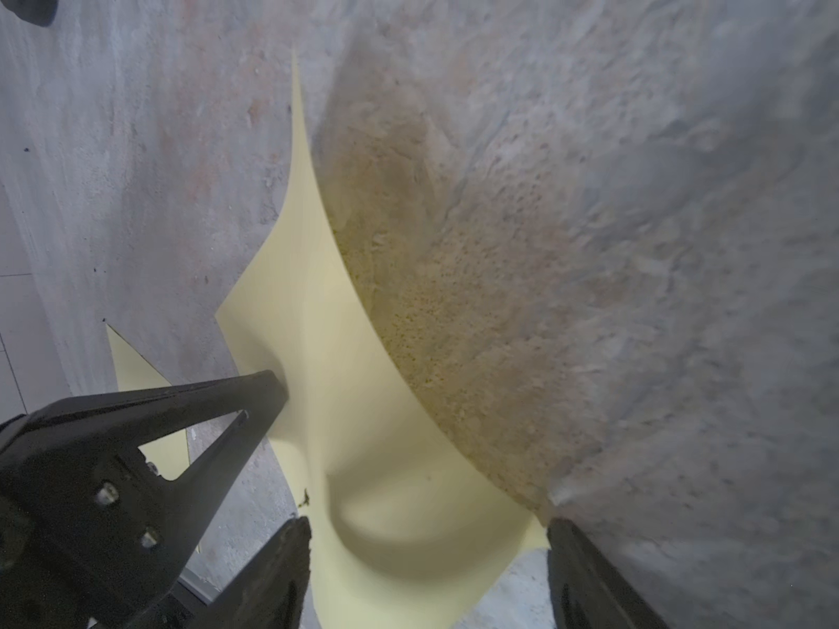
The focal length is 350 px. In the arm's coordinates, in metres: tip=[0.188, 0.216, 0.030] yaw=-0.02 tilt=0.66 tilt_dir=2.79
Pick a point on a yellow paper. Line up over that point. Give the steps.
Yellow paper: pixel (136, 376)
Spot straight below the gripper: (465, 493)
Error right in the picture ~ -0.314 m
Error up in the picture ~ -0.038 m, ignoring height (the point only appears above the landing spot because of the viewpoint)
Picture right, in the arm's axes = (cos(yaw), sin(yaw)) = (cos(-0.02), sin(-0.02)) = (1.000, -0.020)
Picture up, in the arm's axes = (-sin(yaw), cos(yaw)) = (0.020, 1.000)
Move = error right * picture right + error up * picture up = -0.314 * (1.000, -0.020) + (-0.038) * (0.020, 1.000) = (-0.315, -0.032) m
New position = tip + move = (0.188, 0.216) + (-0.315, -0.032) = (-0.127, 0.184) m
Distance to move = sqrt((-0.315)**2 + (-0.032)**2) = 0.317 m
Already lined up (within 0.02 m)? 0.317 >= 0.02, so no
